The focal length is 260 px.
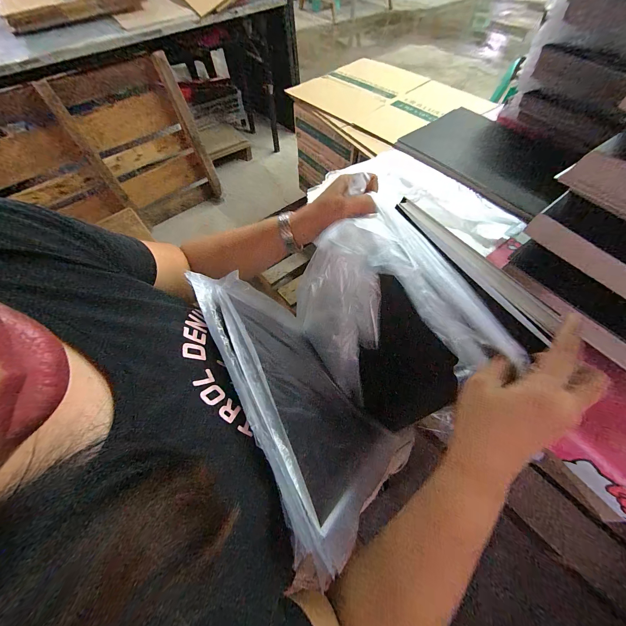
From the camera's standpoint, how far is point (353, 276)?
41.4cm

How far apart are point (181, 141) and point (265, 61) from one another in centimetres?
66.9

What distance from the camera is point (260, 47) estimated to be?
56.03 inches

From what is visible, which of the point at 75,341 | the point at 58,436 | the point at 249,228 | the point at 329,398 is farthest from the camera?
the point at 329,398

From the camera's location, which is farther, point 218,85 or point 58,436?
point 218,85

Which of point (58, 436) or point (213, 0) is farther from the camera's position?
point (213, 0)

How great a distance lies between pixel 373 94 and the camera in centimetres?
110.2

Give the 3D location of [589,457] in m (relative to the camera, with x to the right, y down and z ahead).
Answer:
(0.337, 0.176, 0.320)

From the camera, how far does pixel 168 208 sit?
1.551 metres

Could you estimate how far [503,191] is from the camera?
1.789 feet

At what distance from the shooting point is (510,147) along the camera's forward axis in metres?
0.583

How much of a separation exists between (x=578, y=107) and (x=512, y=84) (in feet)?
0.527

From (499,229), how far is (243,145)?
73.41 inches

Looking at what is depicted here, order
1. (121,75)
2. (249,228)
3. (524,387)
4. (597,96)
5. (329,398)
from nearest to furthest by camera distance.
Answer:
(524,387) → (249,228) → (329,398) → (597,96) → (121,75)

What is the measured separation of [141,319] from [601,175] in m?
0.488

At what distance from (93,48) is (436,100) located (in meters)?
1.469

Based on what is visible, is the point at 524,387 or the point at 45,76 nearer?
the point at 524,387

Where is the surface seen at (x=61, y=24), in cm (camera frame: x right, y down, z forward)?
(-102.8, -117.9, 107.7)

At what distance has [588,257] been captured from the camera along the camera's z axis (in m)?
0.311

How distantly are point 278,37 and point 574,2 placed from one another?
1422 millimetres

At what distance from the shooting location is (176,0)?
1.205 metres

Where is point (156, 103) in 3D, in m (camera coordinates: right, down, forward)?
(-0.782, -1.044, 1.312)

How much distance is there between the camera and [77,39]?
1.096 metres
